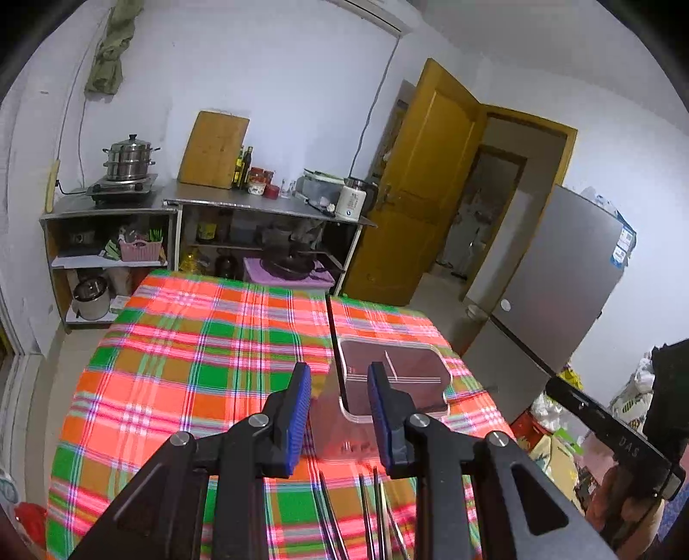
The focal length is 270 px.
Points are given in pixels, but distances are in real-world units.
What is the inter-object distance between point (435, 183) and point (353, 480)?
6.421 ft

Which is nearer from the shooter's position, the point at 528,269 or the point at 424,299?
the point at 528,269

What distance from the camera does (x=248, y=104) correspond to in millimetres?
1161

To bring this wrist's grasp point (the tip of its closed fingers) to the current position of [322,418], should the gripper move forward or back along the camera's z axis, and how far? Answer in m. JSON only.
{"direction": "forward", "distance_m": 0.183}

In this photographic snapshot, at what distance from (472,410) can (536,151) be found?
319.6cm

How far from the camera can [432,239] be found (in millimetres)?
2108

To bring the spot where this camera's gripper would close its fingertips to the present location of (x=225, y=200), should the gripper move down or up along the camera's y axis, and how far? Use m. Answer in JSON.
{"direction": "up", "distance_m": 0.520}

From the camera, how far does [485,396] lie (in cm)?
49.5

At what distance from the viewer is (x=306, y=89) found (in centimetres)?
125.1

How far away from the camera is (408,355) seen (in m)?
0.347

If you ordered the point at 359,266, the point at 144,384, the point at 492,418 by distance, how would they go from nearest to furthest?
1. the point at 144,384
2. the point at 492,418
3. the point at 359,266

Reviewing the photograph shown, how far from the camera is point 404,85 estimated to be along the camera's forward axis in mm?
1470

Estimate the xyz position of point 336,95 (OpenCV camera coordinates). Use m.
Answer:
(-0.036, -1.349, 1.352)

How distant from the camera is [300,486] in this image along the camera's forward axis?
25.8 centimetres

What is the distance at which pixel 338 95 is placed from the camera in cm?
135.8

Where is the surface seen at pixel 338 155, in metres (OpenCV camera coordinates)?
(-0.023, -1.010, 1.637)

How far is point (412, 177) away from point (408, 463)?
1845 mm

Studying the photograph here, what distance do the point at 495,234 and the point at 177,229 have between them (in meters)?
3.140

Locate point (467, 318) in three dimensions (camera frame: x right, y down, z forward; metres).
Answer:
(1.415, 0.190, 2.731)

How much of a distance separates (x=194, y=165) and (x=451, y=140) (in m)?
1.740

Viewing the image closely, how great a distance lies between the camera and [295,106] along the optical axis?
1.296 meters

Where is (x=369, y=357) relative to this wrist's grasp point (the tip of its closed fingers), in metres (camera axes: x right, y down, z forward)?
(0.035, 0.037, 0.202)

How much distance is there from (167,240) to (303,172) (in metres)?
0.983

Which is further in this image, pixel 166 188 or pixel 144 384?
pixel 166 188

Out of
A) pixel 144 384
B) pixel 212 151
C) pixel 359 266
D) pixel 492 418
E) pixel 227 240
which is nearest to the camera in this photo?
pixel 144 384

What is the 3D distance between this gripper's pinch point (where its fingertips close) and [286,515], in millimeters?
233

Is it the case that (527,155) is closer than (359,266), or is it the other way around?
(359,266)
